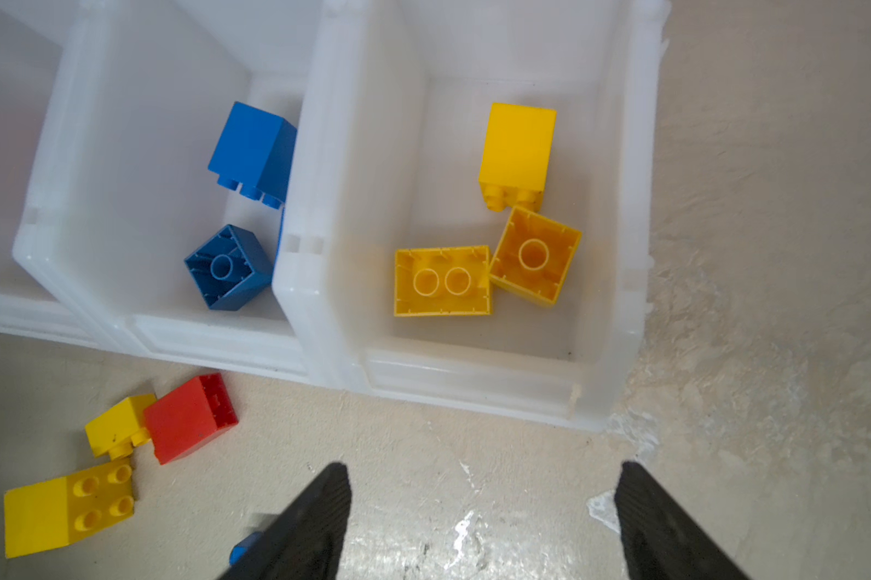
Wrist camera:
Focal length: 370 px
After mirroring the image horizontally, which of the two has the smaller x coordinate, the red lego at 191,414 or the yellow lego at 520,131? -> The yellow lego.
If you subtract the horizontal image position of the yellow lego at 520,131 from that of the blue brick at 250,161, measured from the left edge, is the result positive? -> No.
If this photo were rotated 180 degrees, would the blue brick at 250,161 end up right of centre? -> Yes.
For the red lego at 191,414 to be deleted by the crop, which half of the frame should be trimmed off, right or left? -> Left.
